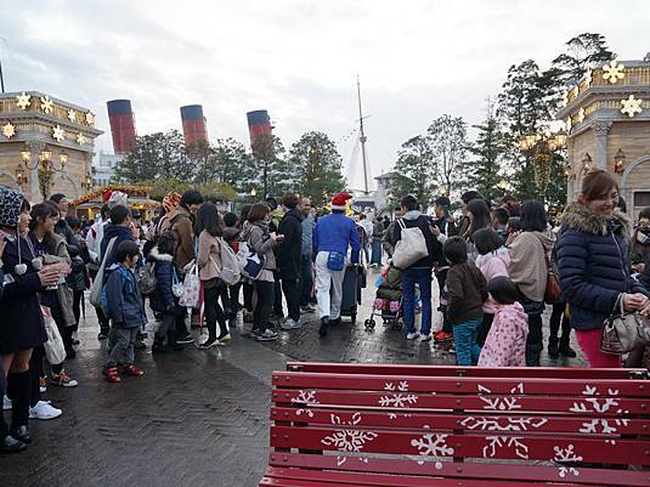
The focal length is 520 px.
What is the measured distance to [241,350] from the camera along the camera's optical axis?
23.6 ft

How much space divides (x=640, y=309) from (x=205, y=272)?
5170mm

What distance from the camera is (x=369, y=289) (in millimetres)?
13604

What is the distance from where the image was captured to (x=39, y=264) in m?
4.00

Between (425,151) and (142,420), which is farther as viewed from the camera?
(425,151)

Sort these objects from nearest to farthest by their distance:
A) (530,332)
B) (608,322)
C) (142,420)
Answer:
(608,322), (142,420), (530,332)

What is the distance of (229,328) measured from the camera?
8.64m

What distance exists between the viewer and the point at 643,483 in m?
2.25

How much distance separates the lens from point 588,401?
91.9 inches

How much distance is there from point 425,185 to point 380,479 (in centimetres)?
3966

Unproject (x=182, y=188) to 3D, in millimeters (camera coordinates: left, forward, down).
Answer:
(11693, 42869, -4498)

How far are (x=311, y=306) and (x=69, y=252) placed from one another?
524 cm

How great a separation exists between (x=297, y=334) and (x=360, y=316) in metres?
1.93

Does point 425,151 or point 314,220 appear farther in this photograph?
point 425,151

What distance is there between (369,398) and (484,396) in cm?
54

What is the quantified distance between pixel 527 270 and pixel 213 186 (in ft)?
132

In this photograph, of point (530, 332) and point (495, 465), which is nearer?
point (495, 465)

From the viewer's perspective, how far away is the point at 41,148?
2907cm

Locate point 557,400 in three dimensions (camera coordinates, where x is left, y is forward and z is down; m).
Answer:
(-1.06, 2.35, 0.72)

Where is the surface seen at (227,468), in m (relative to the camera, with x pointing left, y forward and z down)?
(0.69, 3.68, 1.59)

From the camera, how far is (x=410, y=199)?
7559 millimetres

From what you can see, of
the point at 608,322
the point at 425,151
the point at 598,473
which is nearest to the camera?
the point at 598,473

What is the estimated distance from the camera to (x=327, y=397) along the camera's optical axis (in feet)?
8.38
